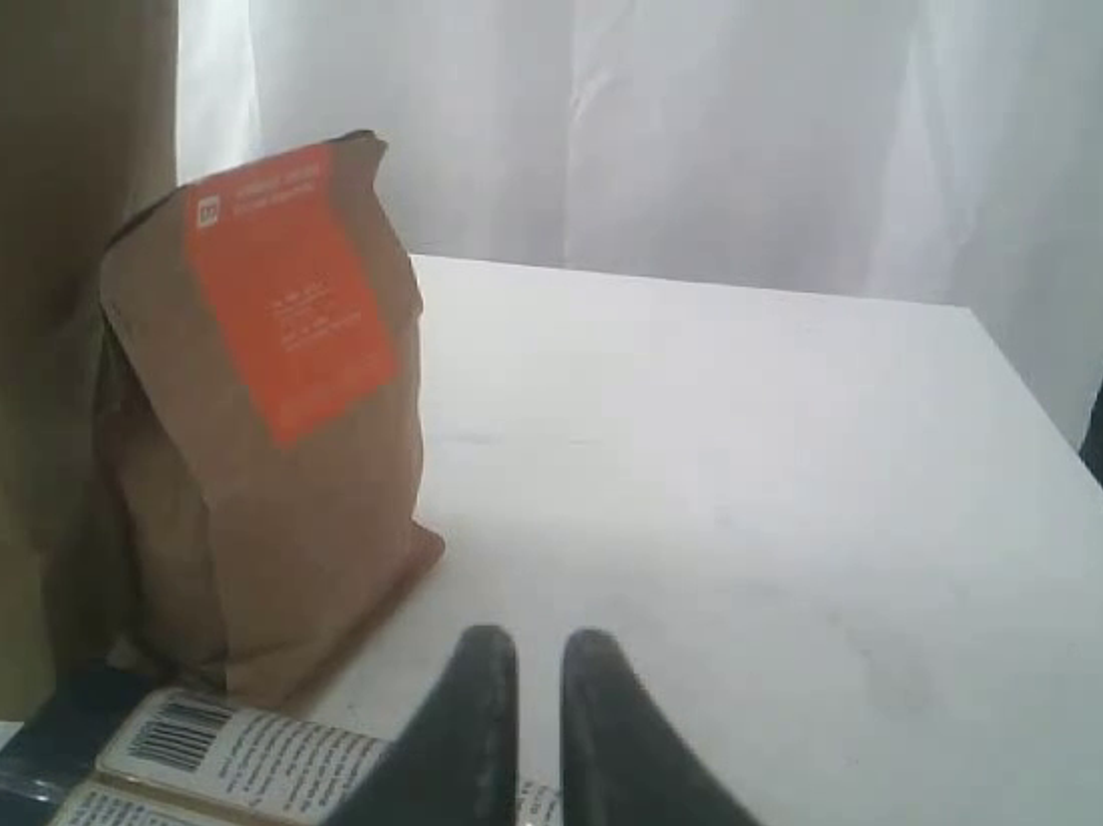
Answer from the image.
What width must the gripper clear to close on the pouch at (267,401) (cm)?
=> Approximately 11.7cm.
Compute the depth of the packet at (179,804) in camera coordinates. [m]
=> Approximately 0.292m.
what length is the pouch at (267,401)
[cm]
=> Approximately 18.2cm.
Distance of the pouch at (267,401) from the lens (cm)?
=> Approximately 31.3cm.
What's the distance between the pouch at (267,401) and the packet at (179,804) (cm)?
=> Approximately 12.3cm.
